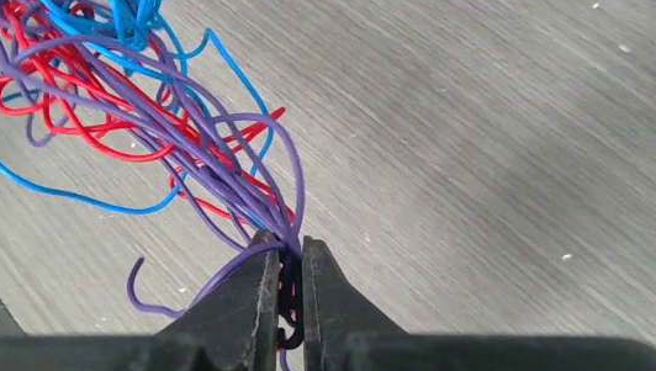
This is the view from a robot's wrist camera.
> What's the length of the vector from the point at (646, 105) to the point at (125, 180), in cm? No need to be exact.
approx 28 cm
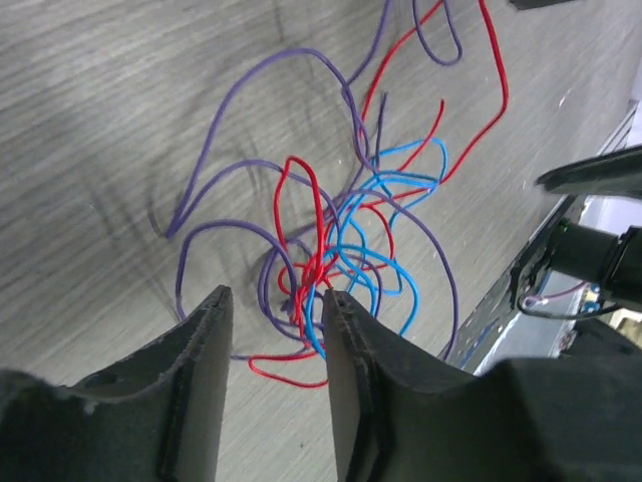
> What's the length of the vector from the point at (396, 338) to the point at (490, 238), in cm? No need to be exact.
approx 33 cm
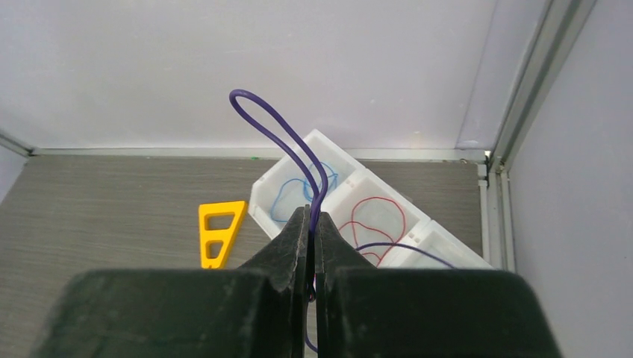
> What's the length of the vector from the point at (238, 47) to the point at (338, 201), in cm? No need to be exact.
approx 26 cm
